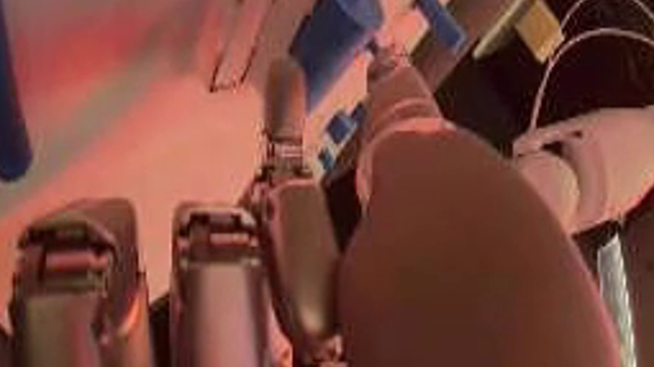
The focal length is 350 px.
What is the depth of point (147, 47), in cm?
11.0
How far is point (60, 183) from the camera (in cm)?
11.6
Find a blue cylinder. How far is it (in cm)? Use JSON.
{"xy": [347, 14], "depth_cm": 13.3}
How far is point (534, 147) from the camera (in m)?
0.359
